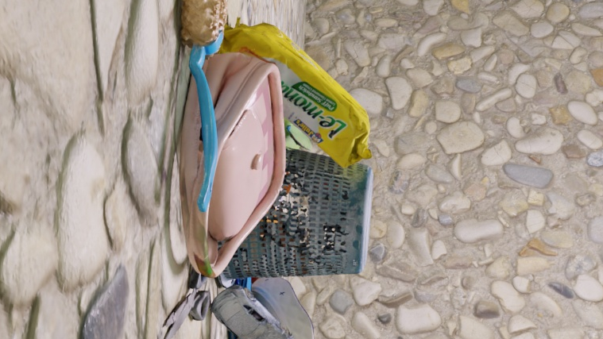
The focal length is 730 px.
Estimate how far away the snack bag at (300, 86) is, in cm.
96.5
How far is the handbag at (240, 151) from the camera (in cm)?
77.5
